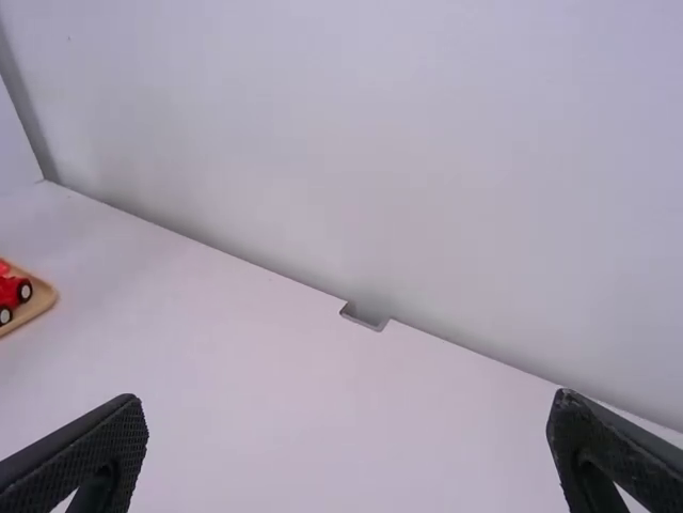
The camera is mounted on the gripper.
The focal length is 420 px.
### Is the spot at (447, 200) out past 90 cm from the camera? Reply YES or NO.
NO

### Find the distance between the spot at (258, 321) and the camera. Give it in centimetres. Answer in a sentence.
The z-distance from the camera to the spot at (258, 321) is 55.3 cm.

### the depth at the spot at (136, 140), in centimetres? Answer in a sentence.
The z-distance from the camera to the spot at (136, 140) is 68.8 cm.

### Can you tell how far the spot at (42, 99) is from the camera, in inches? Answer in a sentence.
Relative to the camera, the spot at (42, 99) sits at a depth of 30.0 in.

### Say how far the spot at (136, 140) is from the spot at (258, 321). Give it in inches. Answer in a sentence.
The distance of the spot at (136, 140) from the spot at (258, 321) is about 15.2 in.

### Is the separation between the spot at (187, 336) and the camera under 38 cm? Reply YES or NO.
NO

